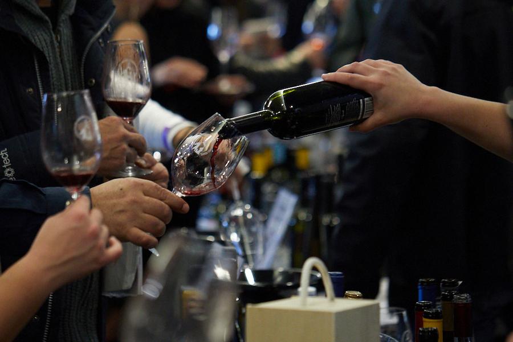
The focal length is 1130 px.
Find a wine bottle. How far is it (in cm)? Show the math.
Location: (304, 111)
Edge pixels: (222, 128), (371, 99)
Size in pixels = √((371 − 222)² + (128 − 99)²) = 152 px
Actual size ≈ 25.7 cm
Depth = focal length × actual size / size in pixels = 1130 × 25.7 / 152 = 191.1 cm
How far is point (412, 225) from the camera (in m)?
2.724
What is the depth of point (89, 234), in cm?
156.5
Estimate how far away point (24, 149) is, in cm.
209.2
